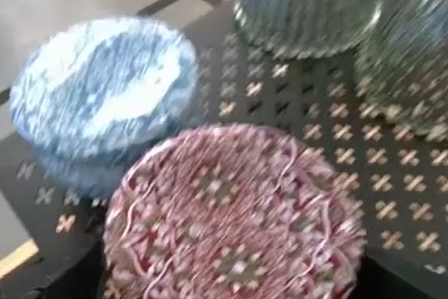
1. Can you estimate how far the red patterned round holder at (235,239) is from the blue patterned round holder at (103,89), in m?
0.058 metres or so.
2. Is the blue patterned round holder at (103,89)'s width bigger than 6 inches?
No.
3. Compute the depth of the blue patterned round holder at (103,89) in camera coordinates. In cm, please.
Looks like 11.0 centimetres.
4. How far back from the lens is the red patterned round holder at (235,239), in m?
Depth: 0.089 metres.
